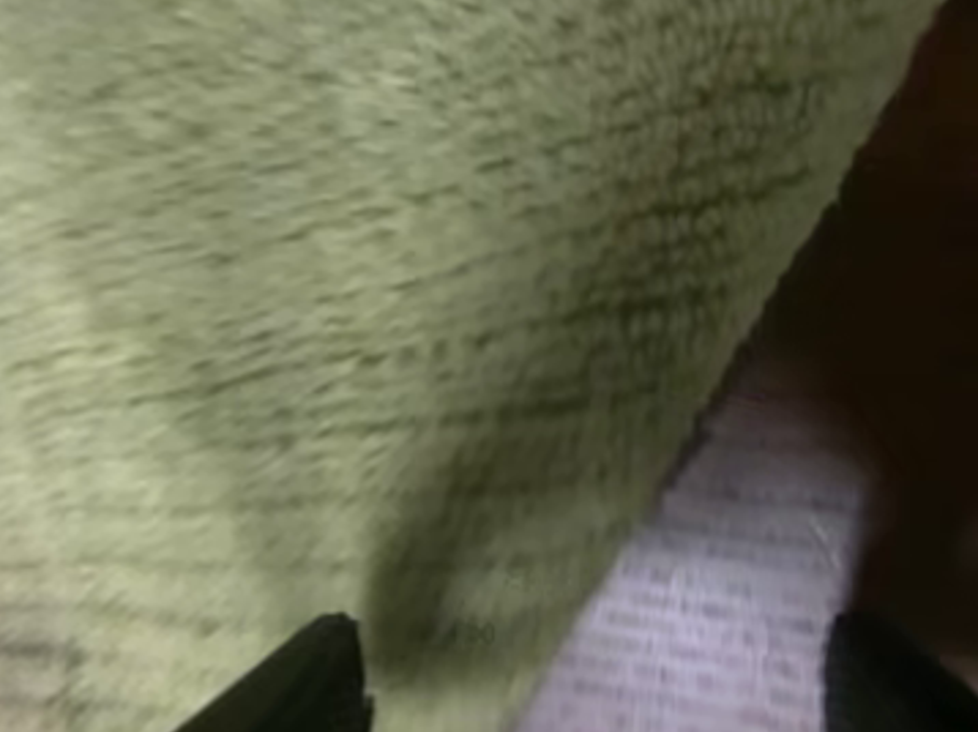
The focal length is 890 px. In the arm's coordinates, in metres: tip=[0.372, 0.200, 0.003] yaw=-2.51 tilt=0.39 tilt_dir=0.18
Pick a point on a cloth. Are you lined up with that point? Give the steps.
Cloth: pixel (277, 184)
Where the gripper would land: (622, 613)
Offset right in the picture ~ -0.045 m
Offset up in the picture ~ 0.050 m
Picture right, in the arm's axes = (cos(yaw), sin(yaw)) = (cos(-2.51), sin(-2.51)) = (-0.807, -0.590)
Picture up, in the arm's axes = (-sin(yaw), cos(yaw)) = (0.590, -0.807)
Move = offset right * picture right + offset up * picture up = -0.045 * (-0.807, -0.590) + 0.050 * (0.590, -0.807) = (0.066, -0.014) m
New position = tip + move = (0.372, 0.200) + (0.066, -0.014) = (0.438, 0.186) m
Distance to move = sqrt(0.066**2 + (-0.014)**2) = 0.067 m
Lined up (within 0.02 m)? 0.067 >= 0.02, so no
